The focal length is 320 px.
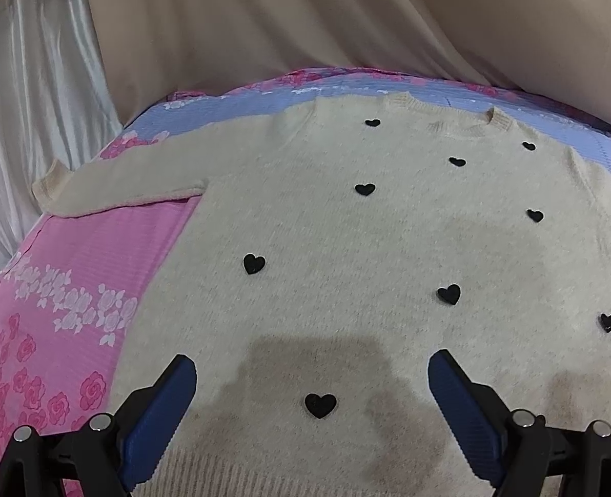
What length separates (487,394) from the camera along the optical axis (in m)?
0.076

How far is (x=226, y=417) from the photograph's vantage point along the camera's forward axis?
0.648ft

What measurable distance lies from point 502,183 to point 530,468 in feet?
1.100

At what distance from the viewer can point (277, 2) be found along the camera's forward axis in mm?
449

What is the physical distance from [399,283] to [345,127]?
0.242 m

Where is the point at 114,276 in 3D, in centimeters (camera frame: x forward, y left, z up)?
(30.9, 21.5, -2.8)

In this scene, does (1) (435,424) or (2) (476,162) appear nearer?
(1) (435,424)

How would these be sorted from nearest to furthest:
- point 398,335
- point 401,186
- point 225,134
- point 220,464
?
1. point 220,464
2. point 398,335
3. point 401,186
4. point 225,134

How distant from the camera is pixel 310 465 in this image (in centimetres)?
17.1

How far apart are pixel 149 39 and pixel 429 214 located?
2.003 ft

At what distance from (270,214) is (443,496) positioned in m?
0.288

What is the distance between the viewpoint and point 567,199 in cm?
27.9

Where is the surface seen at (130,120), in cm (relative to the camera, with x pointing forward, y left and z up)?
(57.7, 38.1, 28.7)

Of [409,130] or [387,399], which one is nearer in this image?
[387,399]

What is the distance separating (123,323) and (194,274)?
0.092 m

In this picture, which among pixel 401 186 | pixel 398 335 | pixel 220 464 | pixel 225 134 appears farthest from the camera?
pixel 225 134

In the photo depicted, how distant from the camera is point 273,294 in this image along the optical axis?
10.10 inches

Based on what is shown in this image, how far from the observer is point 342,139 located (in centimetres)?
38.3

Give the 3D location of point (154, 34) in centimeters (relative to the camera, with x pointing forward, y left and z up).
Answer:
(47.2, 30.0, 43.4)

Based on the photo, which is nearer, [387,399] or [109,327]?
[387,399]

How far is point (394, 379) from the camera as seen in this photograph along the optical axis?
20.0 cm

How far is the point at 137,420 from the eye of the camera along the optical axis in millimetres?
68

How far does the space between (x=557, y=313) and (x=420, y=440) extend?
6.44 inches
